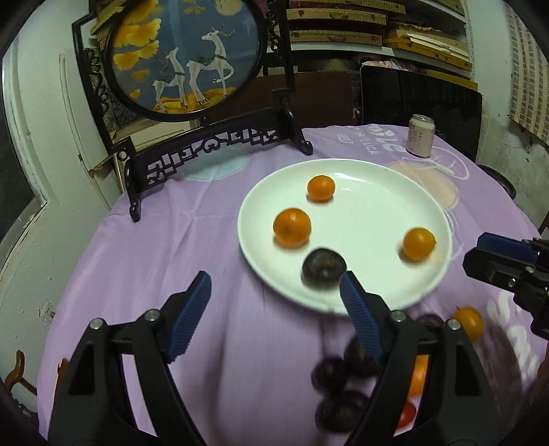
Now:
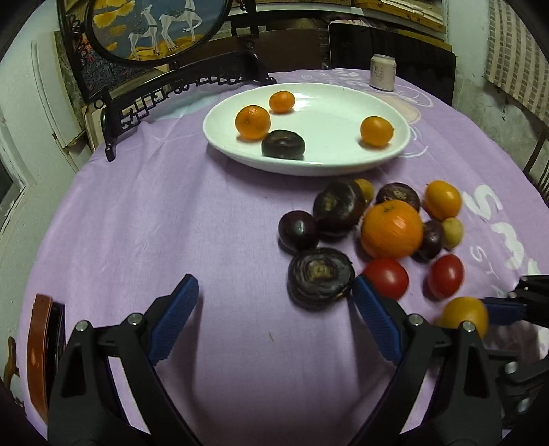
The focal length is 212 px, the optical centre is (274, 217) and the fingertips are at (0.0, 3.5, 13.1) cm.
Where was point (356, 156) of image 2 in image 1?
[397, 283]
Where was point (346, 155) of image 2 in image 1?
[386, 279]
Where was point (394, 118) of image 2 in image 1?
[437, 220]
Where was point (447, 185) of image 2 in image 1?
[473, 311]
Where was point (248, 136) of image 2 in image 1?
[287, 244]
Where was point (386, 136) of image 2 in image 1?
[428, 250]
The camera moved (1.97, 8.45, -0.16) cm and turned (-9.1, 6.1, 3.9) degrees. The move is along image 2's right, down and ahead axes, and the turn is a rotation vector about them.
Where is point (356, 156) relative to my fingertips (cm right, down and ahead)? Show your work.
In image 1: (397, 283)
Lens distortion: too large to triangulate
Depth ≈ 20.2 cm
Right of the camera ≈ 8.5 cm
Down from the camera ≈ -6.3 cm
Offset = (right, down, depth) − fingertips = (8.5, -6.3, 20.2) − (0.0, 3.5, 13.1) = (8.5, -9.8, 7.1) cm
If I closed now, would that point be between the fingertips? no
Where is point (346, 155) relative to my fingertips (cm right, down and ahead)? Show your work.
In image 1: (386, 279)
Lens distortion: too large to triangulate
Depth ≈ 20.4 cm
Right of the camera ≈ 7.4 cm
Down from the camera ≈ -6.4 cm
Offset = (right, down, depth) − fingertips = (7.4, -6.4, 20.4) − (0.0, 3.5, 13.1) = (7.4, -9.9, 7.3) cm
If I closed now, would that point be between the fingertips? no
